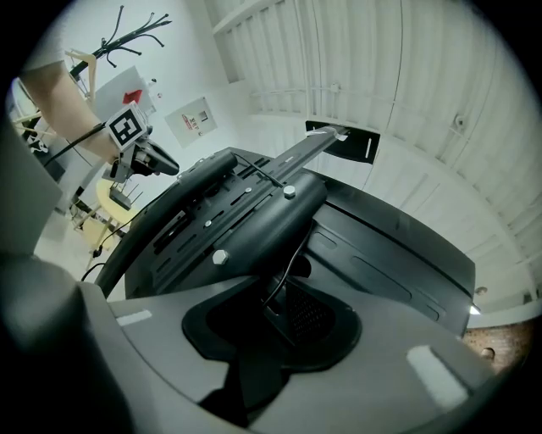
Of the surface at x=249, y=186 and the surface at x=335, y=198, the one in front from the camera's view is the surface at x=249, y=186.
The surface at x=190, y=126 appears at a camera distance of 128.1 cm.
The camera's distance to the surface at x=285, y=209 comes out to 12.3 cm.
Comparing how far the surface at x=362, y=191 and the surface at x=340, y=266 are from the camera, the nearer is the surface at x=340, y=266.
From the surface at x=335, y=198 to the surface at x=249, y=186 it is 20.0 cm.
